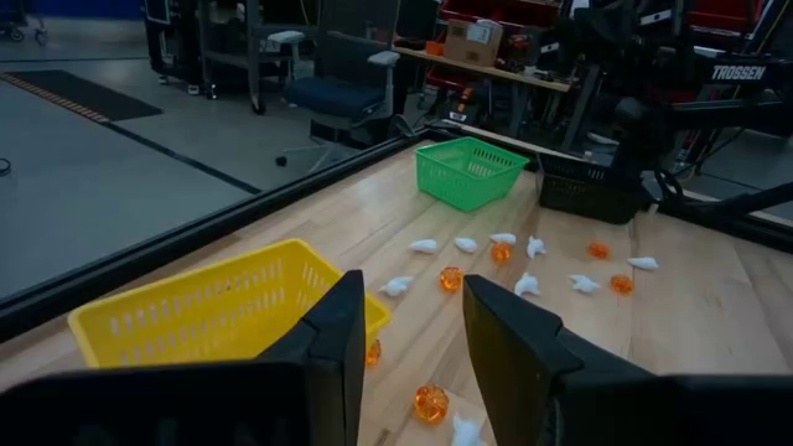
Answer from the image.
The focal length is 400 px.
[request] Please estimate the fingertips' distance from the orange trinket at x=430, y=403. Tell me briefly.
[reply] 7.2 in in a straight line.
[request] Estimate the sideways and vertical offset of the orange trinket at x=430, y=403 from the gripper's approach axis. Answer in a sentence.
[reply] The gripper should go 0.4 in right and 5.7 in down.
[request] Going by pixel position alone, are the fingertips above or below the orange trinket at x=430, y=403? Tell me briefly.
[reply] In the picture, the fingertips are above the orange trinket at x=430, y=403.
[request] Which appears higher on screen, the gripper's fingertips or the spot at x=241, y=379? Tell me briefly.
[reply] In the picture, the gripper's fingertips appear higher than the spot at x=241, y=379.
